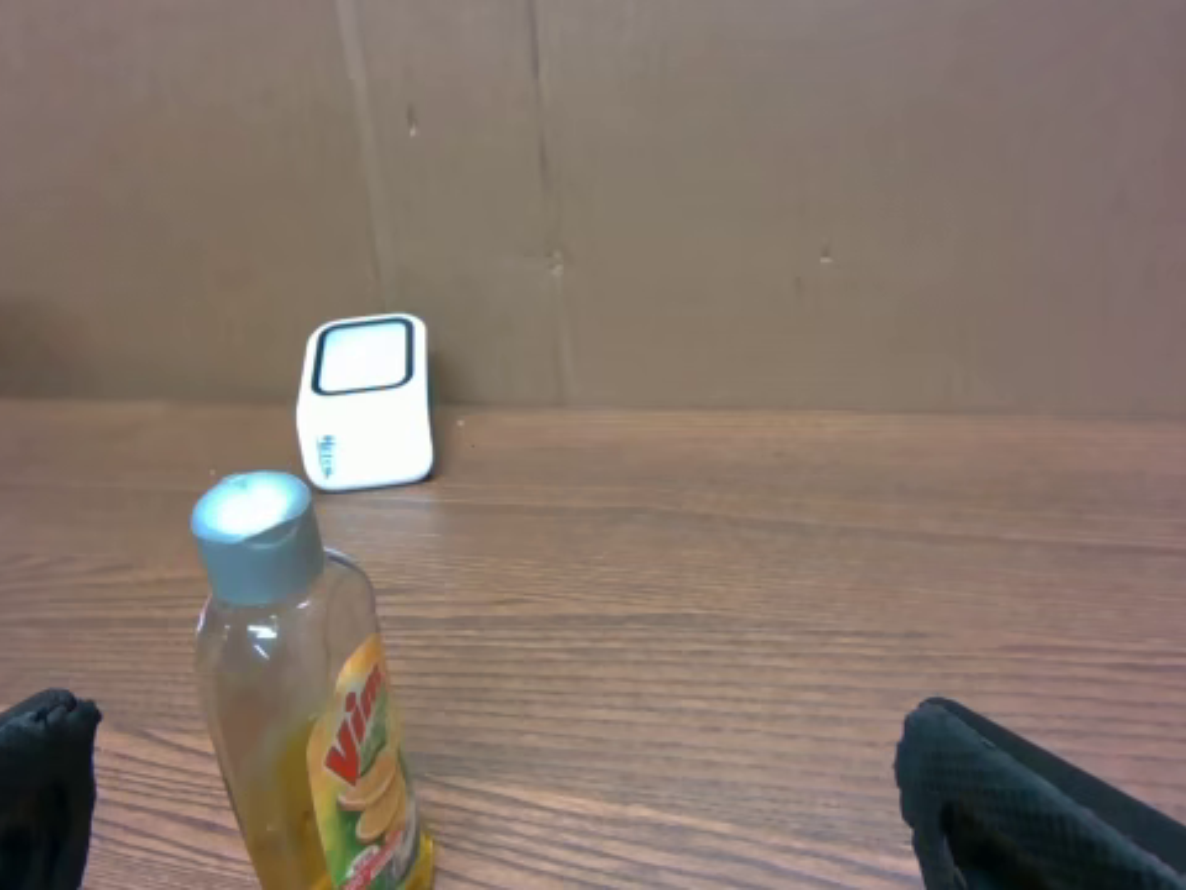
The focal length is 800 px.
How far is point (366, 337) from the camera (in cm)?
59.4
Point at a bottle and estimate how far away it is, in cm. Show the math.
Position in the image: (290, 663)
Opposite edges: (207, 712), (387, 668)
Size in pixels = √((387 − 207)² + (712 − 668)²) = 185 px
Physical size ≈ 5.0 cm
Depth = focal length × physical size / size in pixels = 800 × 5.0 / 185 = 21.6 cm
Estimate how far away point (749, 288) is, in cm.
57.7
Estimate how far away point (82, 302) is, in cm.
77.1
